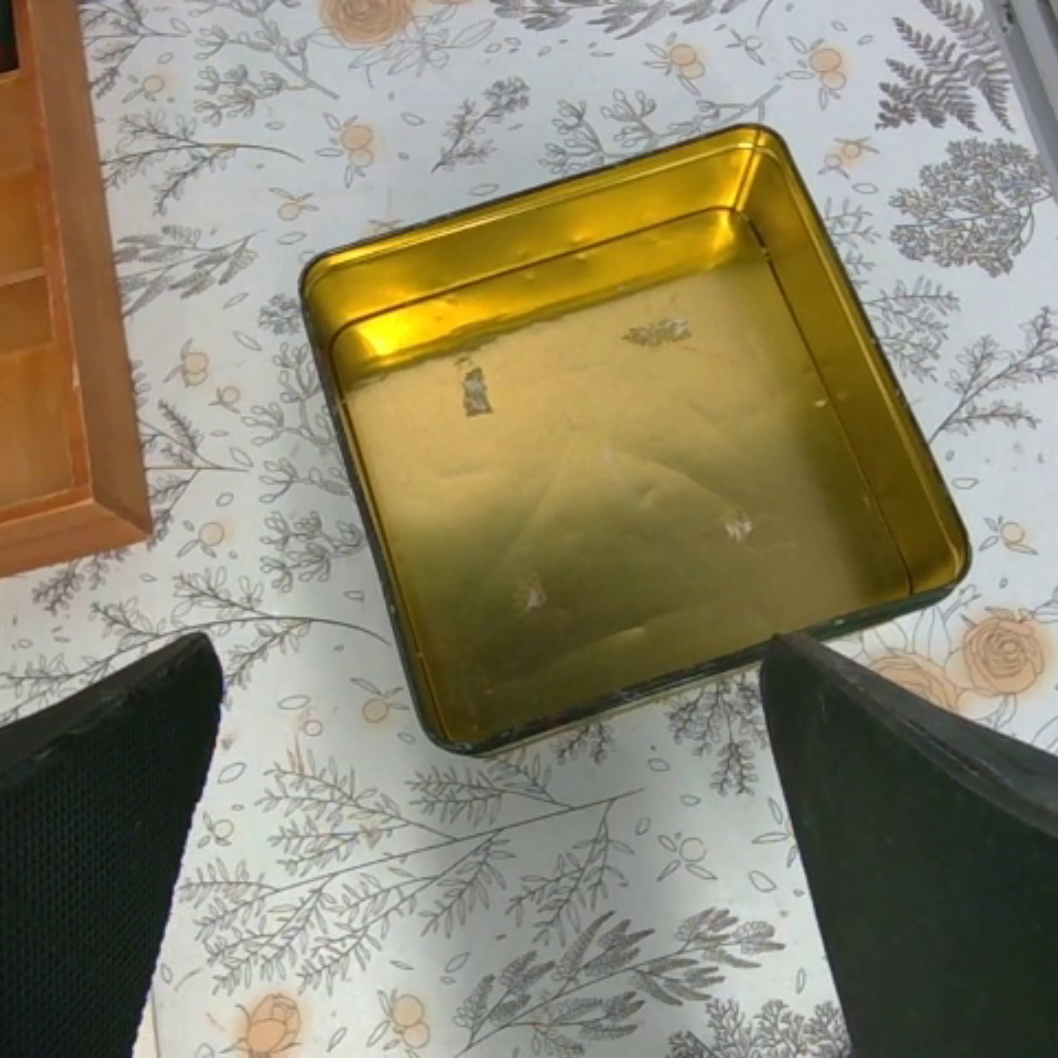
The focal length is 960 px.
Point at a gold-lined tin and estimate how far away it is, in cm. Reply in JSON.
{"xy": [655, 494], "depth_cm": 33.9}
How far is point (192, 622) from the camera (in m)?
0.34
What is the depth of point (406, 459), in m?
0.35
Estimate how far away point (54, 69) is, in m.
0.36
